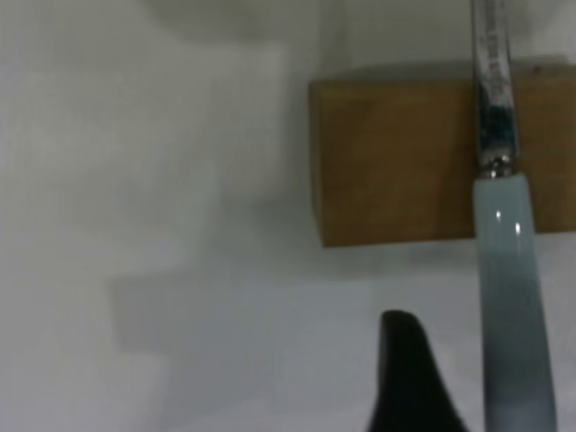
- Going by depth from the camera, is the point at 139,395 the nearer one relative to the point at 547,151? Write 1 for yes and 0 for no.
- 0
- Compute the norm of the vector from the point at 235,337 to the point at 64,110. No need to be exact.
- About 8 cm
- Is the gap between the camera and the point at 56,379 smaller than 10 cm? Write 1 for yes and 0 for no.
- 0
- How far away does the point at 169,232 sit from the point where this was shot? No need to be exact.
- About 16 cm
- Estimate depth: the point at 64,110. No need to be exact.
- About 15 cm
- distance from camera to the point at 235,337? No need to be exact.
- About 17 cm
- Judge whether the point at 80,346 lies more than 8.5 cm away from the camera. Write 1 for yes and 0 for no.
- 1
